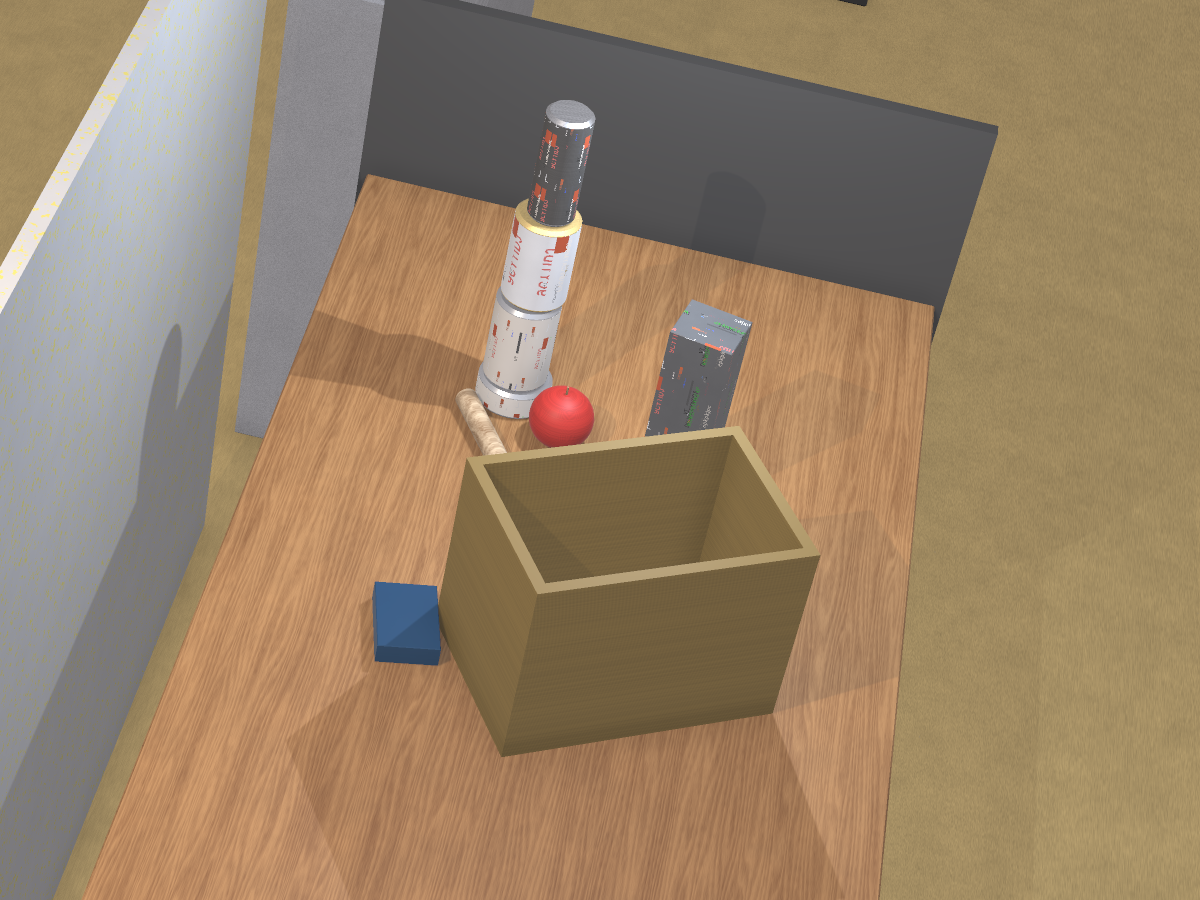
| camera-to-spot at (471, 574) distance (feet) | 9.3 |
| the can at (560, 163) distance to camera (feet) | 9.9 |
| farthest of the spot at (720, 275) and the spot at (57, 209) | spot at (720, 275) |
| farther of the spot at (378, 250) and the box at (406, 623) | spot at (378, 250) |
